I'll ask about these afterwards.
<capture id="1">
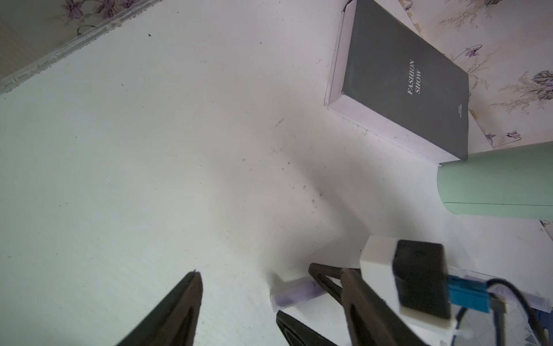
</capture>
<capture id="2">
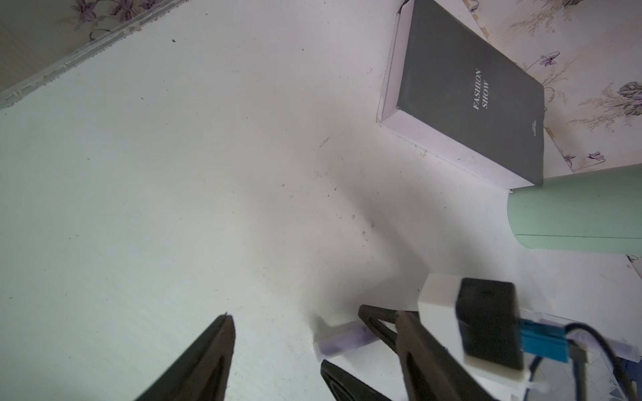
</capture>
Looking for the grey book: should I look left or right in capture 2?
Right.

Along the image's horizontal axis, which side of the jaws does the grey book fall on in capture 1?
Right.

